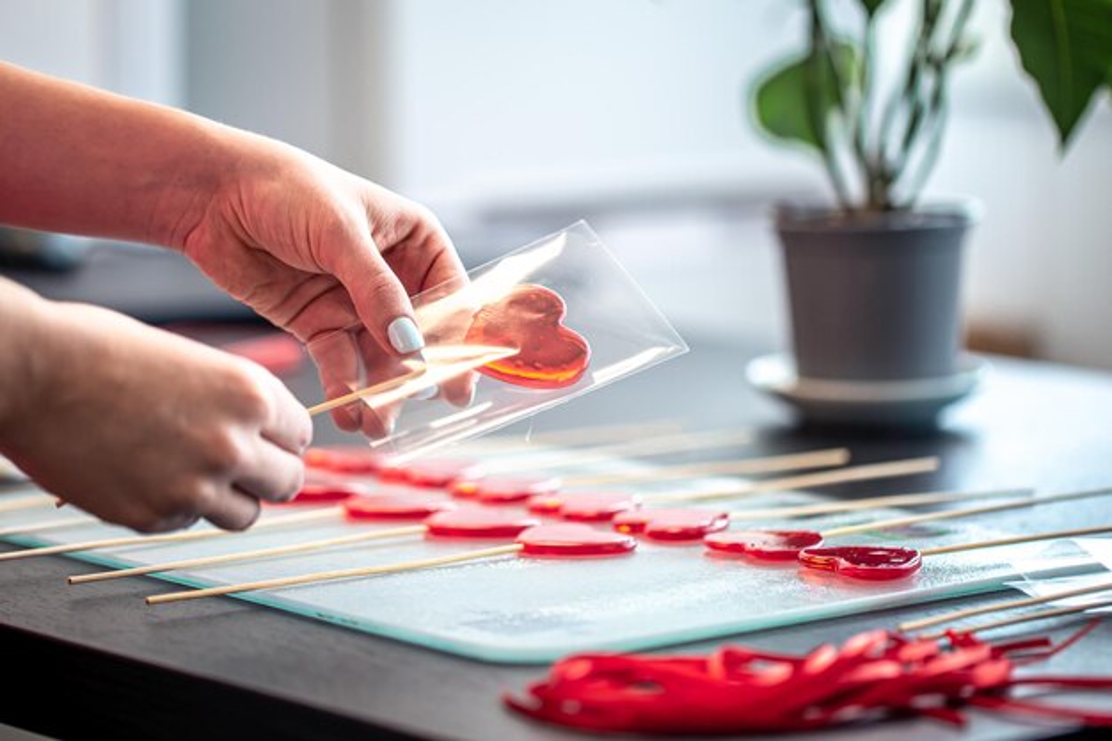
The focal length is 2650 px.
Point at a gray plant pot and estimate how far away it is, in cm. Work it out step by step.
Pixel: (874, 292)
Edges: (787, 288), (958, 295)
Size in the image = √((958 − 787)² + (295 − 288)²) = 171 px
Physical size ≈ 9.7 cm
Distance from the camera = focal length × physical size ÷ size in the image = 2650 × 9.7 ÷ 171 = 150.3 cm
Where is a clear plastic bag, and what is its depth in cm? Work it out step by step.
Pixel: (491, 350)
Edges: (334, 411), (643, 294)
Size in the image = √((643 − 334)² + (411 − 294)²) = 330 px
Physical size ≈ 14.8 cm
Distance from the camera = focal length × physical size ÷ size in the image = 2650 × 14.8 ÷ 330 = 118.8 cm
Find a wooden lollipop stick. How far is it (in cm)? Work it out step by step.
Pixel: (336, 576)
Edges: (148, 601), (521, 548)
Size in the image = √((521 − 148)² + (601 − 548)²) = 377 px
Physical size ≈ 16.0 cm
Distance from the camera = focal length × physical size ÷ size in the image = 2650 × 16.0 ÷ 377 = 112.5 cm
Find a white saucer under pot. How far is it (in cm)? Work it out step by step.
Pixel: (867, 393)
Edges: (750, 382), (970, 393)
Size in the image = √((970 − 750)² + (393 − 382)²) = 220 px
Physical size ≈ 12.5 cm
Distance from the camera = focal length × physical size ÷ size in the image = 2650 × 12.5 ÷ 220 = 150.6 cm
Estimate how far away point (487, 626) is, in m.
1.036
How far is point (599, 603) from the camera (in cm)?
107.4
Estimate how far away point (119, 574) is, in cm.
113.5
